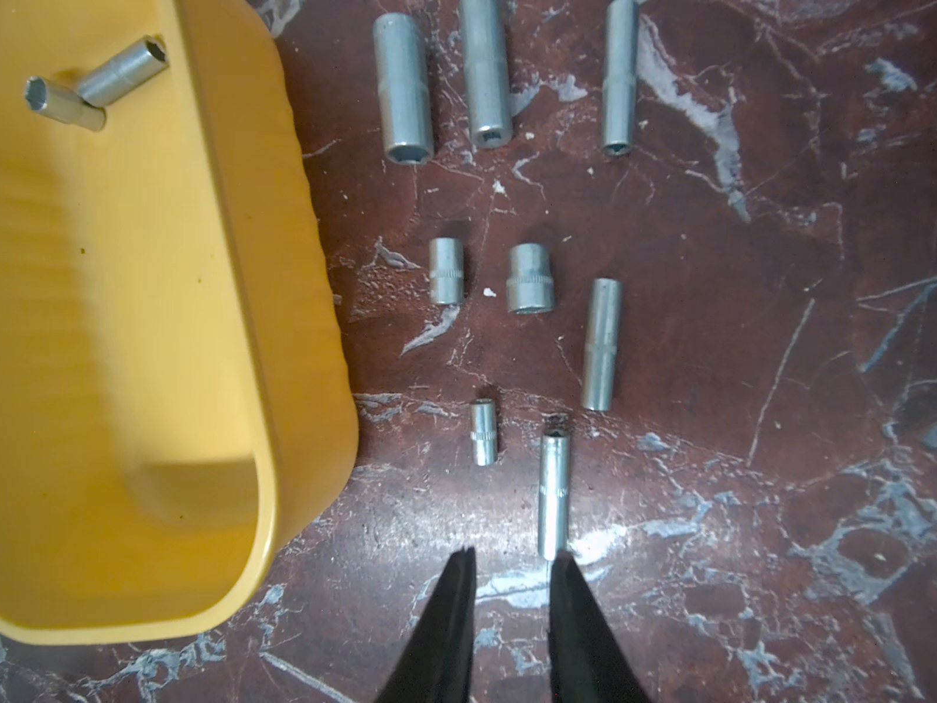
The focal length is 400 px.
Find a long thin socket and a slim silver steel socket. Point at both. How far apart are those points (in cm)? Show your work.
Long thin socket: pixel (601, 343), depth ~ 14.9 cm
Slim silver steel socket: pixel (484, 430), depth ~ 16.2 cm
Difference in the image plane ~ 5.6 cm
Depth difference = 16.2 - 14.9 = 1.3 cm
Straight-line distance = sqrt(difference in the image plane**2 + depth difference**2) = sqrt(5.6**2 + 1.3**2) = 5.7 cm
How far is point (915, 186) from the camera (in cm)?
13.3
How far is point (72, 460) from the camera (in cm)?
19.5
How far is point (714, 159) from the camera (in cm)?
14.6
